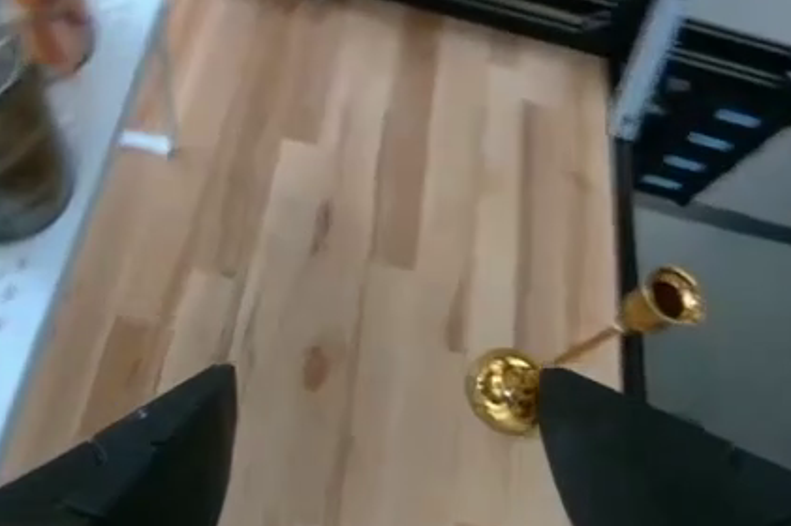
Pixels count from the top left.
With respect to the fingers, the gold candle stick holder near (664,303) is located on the right.
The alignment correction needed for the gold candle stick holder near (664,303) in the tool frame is 15.9 cm to the right and 5.3 cm down.
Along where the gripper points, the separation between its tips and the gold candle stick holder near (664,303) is 19.6 cm.
